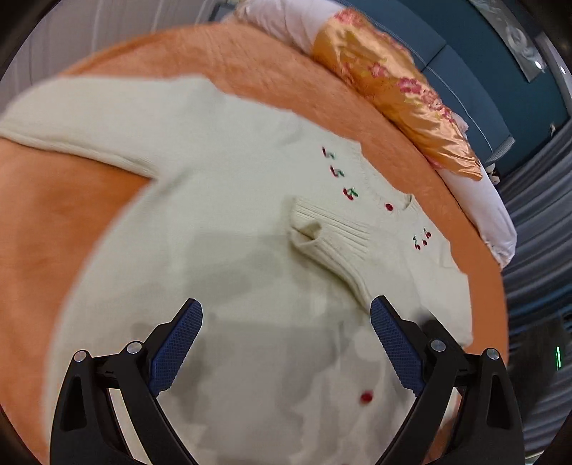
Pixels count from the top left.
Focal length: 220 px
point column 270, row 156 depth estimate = 24cm
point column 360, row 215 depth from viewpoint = 27cm
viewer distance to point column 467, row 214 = 64cm
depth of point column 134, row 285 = 12cm
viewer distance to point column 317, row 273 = 20cm
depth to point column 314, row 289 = 19cm
